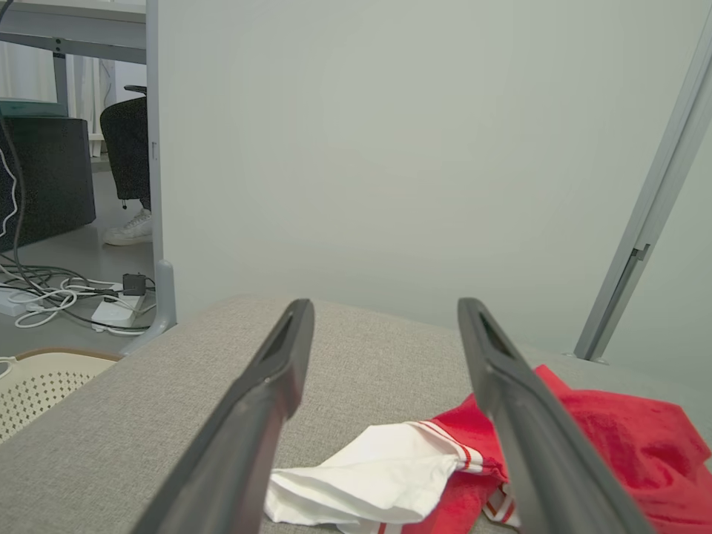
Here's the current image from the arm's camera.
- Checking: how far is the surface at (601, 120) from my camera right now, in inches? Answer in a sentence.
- In this image, the depth of the surface at (601, 120) is roughly 23 in.
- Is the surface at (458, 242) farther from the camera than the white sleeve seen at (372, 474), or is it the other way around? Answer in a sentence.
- Comparing the white sleeve seen at (372, 474) and the surface at (458, 242), the more distant object is the surface at (458, 242).
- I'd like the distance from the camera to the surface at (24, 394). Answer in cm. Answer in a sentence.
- In camera coordinates, the surface at (24, 394) has a depth of 66 cm.
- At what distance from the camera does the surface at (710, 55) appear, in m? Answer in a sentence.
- The distance between the lens and the surface at (710, 55) is 0.52 m.
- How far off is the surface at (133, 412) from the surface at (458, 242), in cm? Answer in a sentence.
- A string stretched from the surface at (458, 242) to the surface at (133, 412) would measure 58 cm.
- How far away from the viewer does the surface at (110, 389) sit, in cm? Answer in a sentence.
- Seen from the camera, the surface at (110, 389) lies at a depth of 33 cm.
